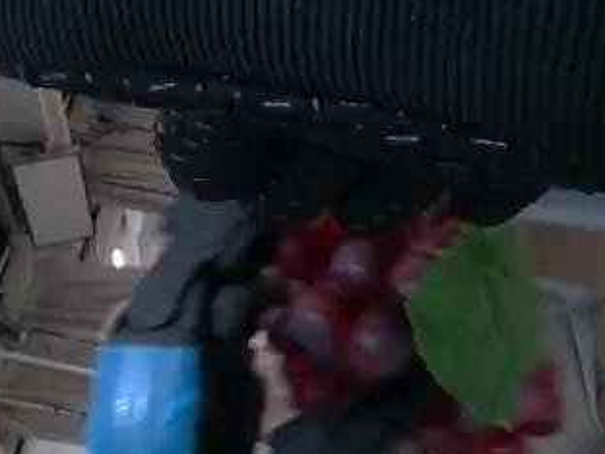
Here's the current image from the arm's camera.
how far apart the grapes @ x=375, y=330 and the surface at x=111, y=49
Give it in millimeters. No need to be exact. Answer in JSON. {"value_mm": 110}
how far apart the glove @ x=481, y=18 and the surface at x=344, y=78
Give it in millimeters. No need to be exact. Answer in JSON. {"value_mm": 17}
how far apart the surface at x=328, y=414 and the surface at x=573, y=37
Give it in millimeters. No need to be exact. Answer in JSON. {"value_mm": 152}
